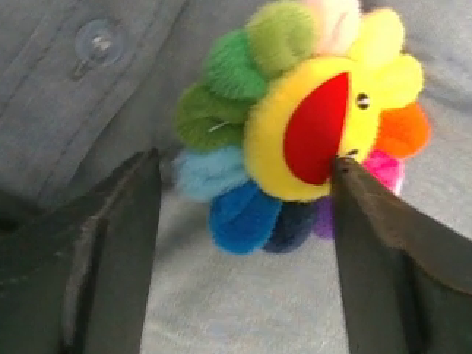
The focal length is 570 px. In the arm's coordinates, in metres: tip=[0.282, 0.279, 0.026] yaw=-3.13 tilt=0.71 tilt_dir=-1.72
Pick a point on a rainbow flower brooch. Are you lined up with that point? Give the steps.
Rainbow flower brooch: pixel (300, 125)
Going straight down, the gripper lands at: (244, 170)
Error right in the picture ≈ 0.011 m
Error up in the picture ≈ 0.016 m
Picture right, in the arm's axes = (cos(yaw), sin(yaw)) = (cos(-3.13), sin(-3.13)) = (-1.000, -0.012)
Picture up, in the arm's axes = (-sin(yaw), cos(yaw)) = (0.012, -1.000)
Move = error right · picture right + error up · picture up = 0.011 · (-1.000, -0.012) + 0.016 · (0.012, -1.000) = (-0.011, -0.016) m
Goal = tip + move = (0.282, 0.279) + (-0.011, -0.016) = (0.271, 0.263) m
Distance to move = √((-0.011)² + (-0.016)²) = 0.019 m
Lined up (within 0.02 m)? 0.019 < 0.02, so yes
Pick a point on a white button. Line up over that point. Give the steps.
White button: pixel (98, 43)
Going straight down, the gripper lands at: (244, 170)
Error right in the picture ≈ -0.037 m
Error up in the picture ≈ 0.033 m
Picture right, in the arm's axes = (cos(yaw), sin(yaw)) = (cos(-3.13), sin(-3.13)) = (-1.000, -0.012)
Picture up, in the arm's axes = (-sin(yaw), cos(yaw)) = (0.012, -1.000)
Move = error right · picture right + error up · picture up = -0.037 · (-1.000, -0.012) + 0.033 · (0.012, -1.000) = (0.037, -0.033) m
Goal = tip + move = (0.282, 0.279) + (0.037, -0.033) = (0.319, 0.246) m
Distance to move = √(0.037² + (-0.033)²) = 0.050 m
Already lined up (within 0.02 m)? 0.050 ≥ 0.02, so no
